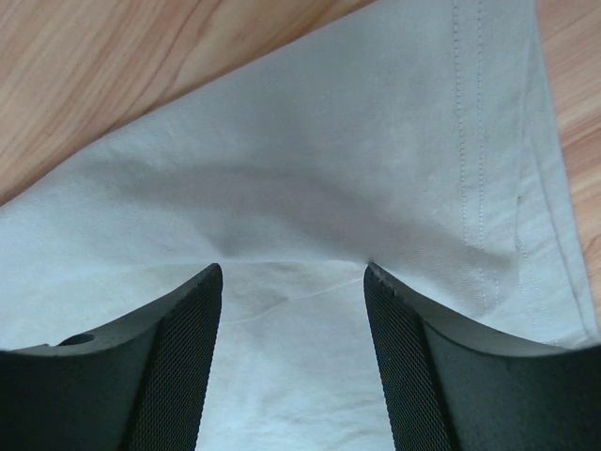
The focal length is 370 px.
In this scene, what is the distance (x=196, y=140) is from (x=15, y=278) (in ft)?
0.447

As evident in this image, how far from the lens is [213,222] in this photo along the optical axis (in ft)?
0.542

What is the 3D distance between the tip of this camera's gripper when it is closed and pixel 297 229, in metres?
0.025

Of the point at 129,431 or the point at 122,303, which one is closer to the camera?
the point at 129,431

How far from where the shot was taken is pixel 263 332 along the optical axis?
0.692ft

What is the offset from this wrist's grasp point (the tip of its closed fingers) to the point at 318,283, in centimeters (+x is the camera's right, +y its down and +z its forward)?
(1.3, 1.0, 3.9)

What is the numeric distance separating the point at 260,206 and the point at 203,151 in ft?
0.109

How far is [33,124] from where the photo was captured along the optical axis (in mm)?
147

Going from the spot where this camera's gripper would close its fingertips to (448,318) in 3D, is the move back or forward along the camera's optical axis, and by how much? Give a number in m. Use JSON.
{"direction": "back", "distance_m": 0.058}

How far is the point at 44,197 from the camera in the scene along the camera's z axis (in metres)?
0.163

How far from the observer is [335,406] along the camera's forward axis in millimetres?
251

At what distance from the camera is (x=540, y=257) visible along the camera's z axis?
0.557 ft

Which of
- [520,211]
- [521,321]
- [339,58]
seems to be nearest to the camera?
[339,58]

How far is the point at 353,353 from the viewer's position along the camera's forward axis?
218 mm

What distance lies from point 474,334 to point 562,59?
10.6cm

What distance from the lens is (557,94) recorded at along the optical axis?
130mm

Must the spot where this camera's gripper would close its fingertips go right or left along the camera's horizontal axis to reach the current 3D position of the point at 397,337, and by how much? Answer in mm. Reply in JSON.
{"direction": "right", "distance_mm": 30}

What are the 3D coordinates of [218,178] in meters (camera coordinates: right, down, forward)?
(-0.033, -0.019, 0.155)

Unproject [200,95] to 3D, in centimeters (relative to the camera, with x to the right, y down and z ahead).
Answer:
(-3.6, -4.8, 13.6)

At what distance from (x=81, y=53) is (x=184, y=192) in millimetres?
63

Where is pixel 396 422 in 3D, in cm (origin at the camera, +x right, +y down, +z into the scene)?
(3.0, 5.9, 10.7)

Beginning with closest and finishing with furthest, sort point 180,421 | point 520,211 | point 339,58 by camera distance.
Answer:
point 180,421 → point 339,58 → point 520,211

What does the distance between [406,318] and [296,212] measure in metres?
0.078

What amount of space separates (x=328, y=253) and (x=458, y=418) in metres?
0.112

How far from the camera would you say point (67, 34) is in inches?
5.00

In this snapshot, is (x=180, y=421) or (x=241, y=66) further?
(x=241, y=66)
